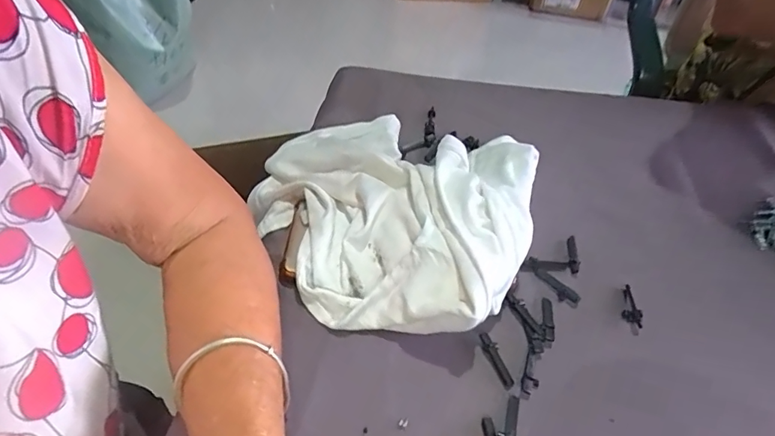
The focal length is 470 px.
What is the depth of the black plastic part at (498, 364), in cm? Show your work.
Opposite edges: (483, 332), (508, 389)
Physical size ≈ 3.9 cm
Size in the image = √((508 - 483)² + (389 - 332)²) = 62 px
Distance from the camera = focal length · physical size / size in the image = 470 · 3.9 / 62 = 29.6 cm
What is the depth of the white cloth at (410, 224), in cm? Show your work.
Opposite edges: (257, 224), (533, 224)
Physical size ≈ 21.2 cm
Size in the image = 533 - 257 = 276 px
Distance from the camera = focal length · physical size / size in the image = 470 · 21.2 / 276 = 36.1 cm
